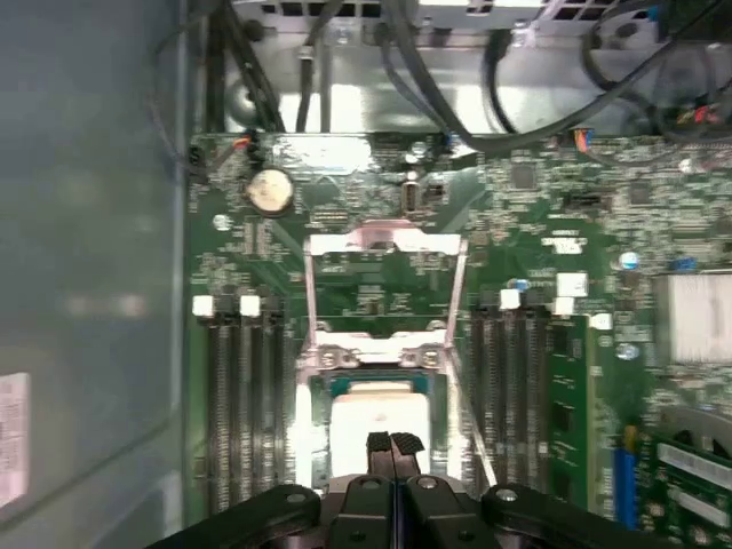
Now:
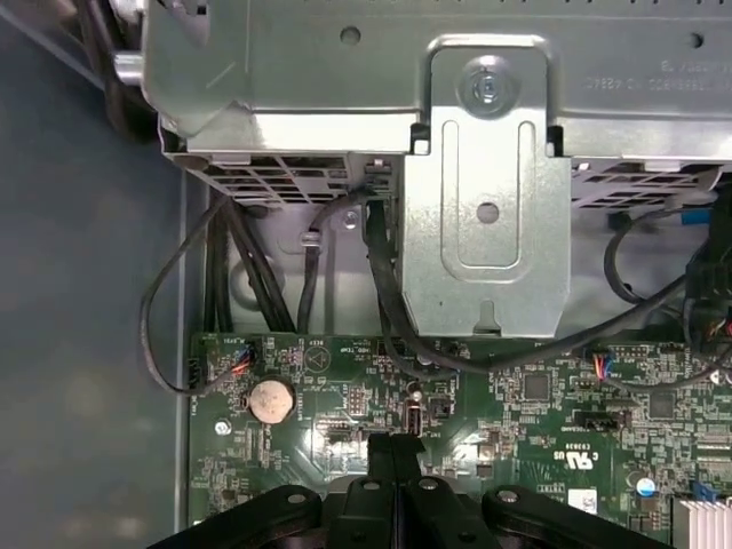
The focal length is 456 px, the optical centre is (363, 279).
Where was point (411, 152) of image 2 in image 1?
out of view
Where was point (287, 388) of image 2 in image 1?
[286, 176]
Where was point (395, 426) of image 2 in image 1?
[391, 214]
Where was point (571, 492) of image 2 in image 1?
[560, 276]
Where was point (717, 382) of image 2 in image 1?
[688, 171]
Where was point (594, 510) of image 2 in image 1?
[585, 293]
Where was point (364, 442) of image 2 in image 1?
[361, 229]
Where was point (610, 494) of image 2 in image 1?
[596, 277]
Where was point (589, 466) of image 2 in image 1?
[576, 250]
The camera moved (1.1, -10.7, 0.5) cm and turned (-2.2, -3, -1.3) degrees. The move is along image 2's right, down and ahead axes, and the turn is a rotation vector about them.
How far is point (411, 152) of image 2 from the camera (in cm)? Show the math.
Match in image 1: out of view, so can't triangulate
Depth by eye ~ 13.5 cm
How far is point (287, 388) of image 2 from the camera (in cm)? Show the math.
Match in image 1: (286, 176)
Lens distortion: small
Without the rotation = (286, 176) rotated by (2.2, 3, 1.3) degrees = (312, 157)
Shift in y = 157 - 388 = -231 px
Pixels from centre = 157 - 279 = -122 px
Depth = (focal length * move down - pixels from centre * move ahead) / shift = (456 * (-10.7) - (-122) * 0.5) / (-231) = (-4879.2 - (-61)) / (-231) = -4818.2 / (-231) = 20.9 cm
